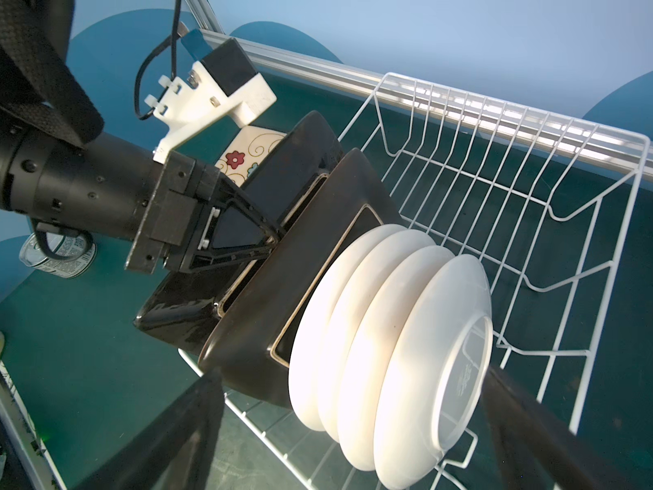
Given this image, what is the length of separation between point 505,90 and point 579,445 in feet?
1.53

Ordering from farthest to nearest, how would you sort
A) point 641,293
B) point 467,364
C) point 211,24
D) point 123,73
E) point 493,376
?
point 211,24 → point 123,73 → point 641,293 → point 467,364 → point 493,376

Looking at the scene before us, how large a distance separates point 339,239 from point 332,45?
455 mm

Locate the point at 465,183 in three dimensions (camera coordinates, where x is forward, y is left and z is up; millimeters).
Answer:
(414, -221, 93)

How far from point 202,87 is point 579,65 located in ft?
1.42

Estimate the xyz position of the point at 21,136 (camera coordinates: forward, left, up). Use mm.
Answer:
(135, 141, 48)

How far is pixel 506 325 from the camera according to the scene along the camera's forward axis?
13.23 inches

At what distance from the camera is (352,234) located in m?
0.23

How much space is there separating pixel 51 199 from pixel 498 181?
19.05 inches

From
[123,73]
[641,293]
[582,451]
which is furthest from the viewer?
[123,73]

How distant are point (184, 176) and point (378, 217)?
16.1cm

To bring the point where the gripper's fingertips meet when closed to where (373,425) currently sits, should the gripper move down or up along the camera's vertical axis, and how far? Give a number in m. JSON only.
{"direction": "down", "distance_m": 0.074}

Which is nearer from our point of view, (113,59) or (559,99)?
(559,99)

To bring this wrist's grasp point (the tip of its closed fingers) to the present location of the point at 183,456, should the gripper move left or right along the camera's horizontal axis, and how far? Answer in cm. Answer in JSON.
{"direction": "left", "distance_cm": 4.6}

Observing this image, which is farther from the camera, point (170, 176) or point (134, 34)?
point (134, 34)

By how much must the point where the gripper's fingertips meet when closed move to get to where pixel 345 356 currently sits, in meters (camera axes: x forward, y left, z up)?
(0.108, -0.009, -0.032)

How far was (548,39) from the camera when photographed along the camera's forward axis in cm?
30.4

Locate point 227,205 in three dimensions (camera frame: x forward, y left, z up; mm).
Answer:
(188, 65, 26)

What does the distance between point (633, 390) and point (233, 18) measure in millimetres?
901

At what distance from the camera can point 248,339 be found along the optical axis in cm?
20.3

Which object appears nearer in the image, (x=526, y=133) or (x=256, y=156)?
(x=526, y=133)

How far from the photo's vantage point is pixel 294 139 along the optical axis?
237 mm

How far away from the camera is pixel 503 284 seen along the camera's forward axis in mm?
351

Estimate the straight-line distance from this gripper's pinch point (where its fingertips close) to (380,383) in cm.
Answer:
11.1

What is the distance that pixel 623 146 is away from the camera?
0.959 ft

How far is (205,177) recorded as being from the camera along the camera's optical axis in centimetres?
16.5

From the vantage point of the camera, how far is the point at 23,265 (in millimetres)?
588
